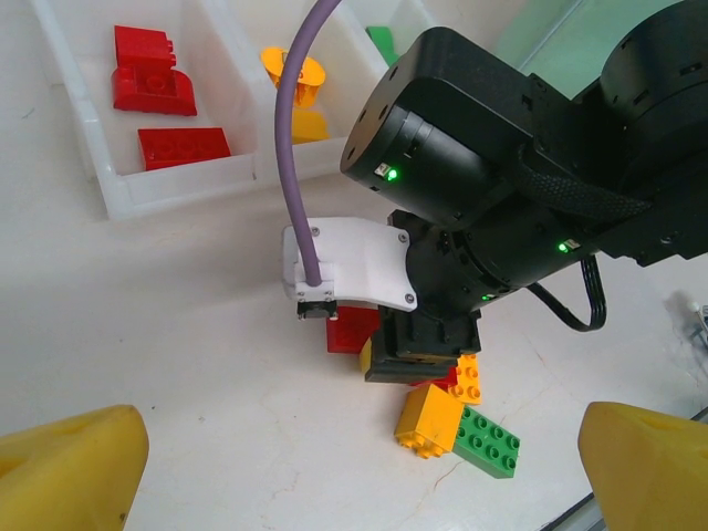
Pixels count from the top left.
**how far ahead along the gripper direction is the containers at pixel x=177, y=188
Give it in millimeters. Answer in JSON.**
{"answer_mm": 224}

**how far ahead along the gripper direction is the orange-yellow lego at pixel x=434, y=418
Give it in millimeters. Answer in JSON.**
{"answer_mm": 162}

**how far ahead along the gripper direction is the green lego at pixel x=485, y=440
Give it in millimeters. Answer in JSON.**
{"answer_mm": 171}

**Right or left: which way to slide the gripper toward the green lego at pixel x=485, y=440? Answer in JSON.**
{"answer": "right"}

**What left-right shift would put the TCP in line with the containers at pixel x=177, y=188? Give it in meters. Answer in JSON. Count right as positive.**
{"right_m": -0.126}

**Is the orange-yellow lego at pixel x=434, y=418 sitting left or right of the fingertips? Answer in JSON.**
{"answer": "right"}

